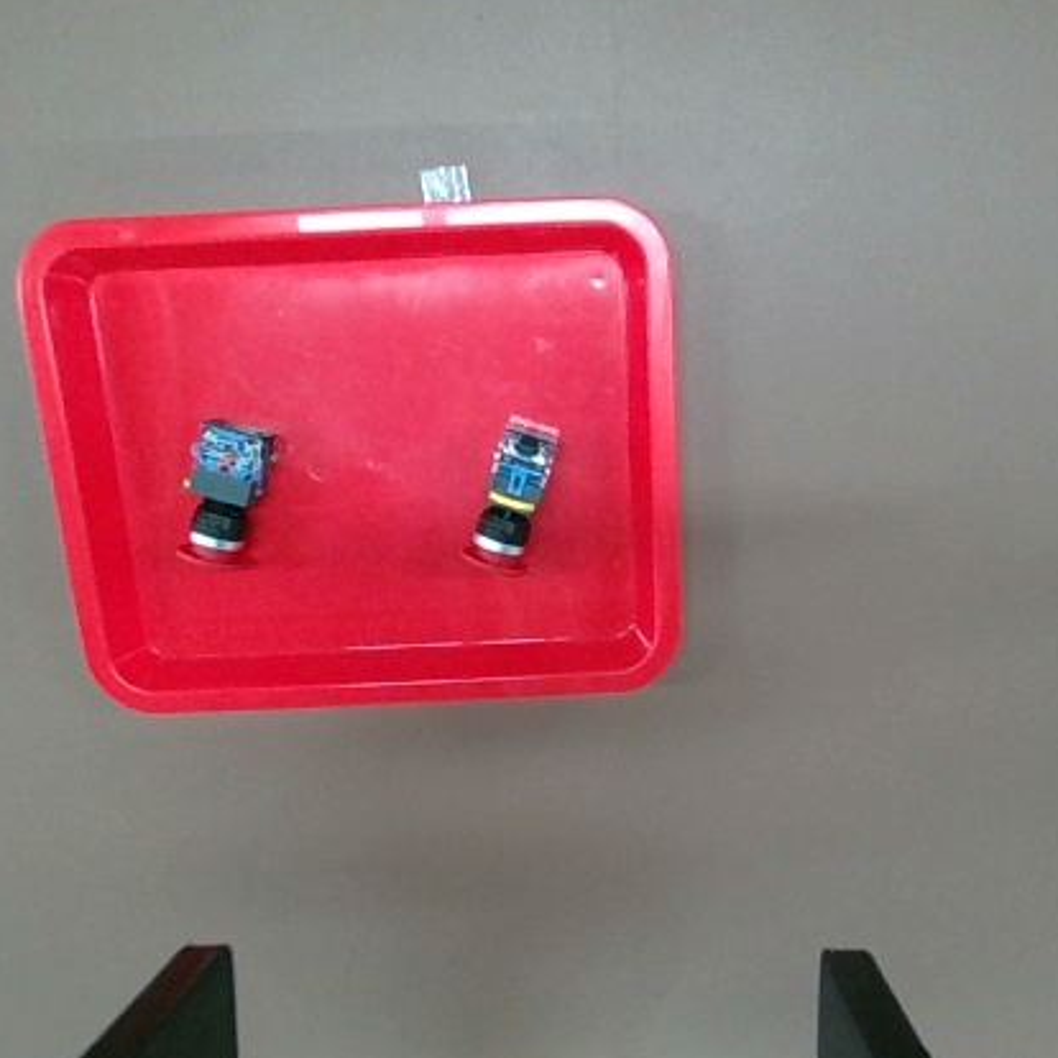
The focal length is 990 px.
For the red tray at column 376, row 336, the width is thirty-three centimetres.
